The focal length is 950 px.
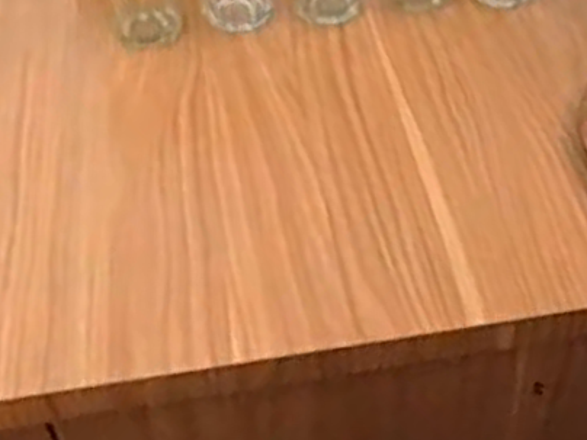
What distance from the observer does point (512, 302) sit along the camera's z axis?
652mm

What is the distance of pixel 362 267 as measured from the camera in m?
0.690

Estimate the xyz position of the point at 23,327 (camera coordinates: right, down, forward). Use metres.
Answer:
(-0.180, 0.073, 0.669)

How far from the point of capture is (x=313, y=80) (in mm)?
851

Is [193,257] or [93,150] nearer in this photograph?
[193,257]

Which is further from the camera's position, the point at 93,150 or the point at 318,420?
the point at 93,150

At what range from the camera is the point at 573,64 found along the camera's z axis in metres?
0.855

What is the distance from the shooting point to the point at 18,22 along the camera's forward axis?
0.958 m

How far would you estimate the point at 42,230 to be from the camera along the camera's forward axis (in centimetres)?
73.8

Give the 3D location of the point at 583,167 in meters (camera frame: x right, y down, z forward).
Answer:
(0.227, -0.041, 0.726)

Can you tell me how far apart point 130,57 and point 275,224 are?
0.865 ft

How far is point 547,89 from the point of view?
828 millimetres

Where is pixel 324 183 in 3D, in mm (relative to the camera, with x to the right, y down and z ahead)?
(25, -29, 756)

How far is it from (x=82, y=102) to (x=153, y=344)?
0.292 meters

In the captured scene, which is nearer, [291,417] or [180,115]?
[291,417]

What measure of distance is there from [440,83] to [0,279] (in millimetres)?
397

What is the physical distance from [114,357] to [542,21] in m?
0.527

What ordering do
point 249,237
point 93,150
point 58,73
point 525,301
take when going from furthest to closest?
point 58,73 > point 93,150 > point 249,237 > point 525,301

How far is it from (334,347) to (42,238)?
0.797 ft

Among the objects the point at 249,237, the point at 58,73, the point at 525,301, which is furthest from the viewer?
the point at 58,73

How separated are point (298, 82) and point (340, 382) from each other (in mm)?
300

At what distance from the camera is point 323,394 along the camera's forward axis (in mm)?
679

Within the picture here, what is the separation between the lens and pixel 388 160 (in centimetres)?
76.7
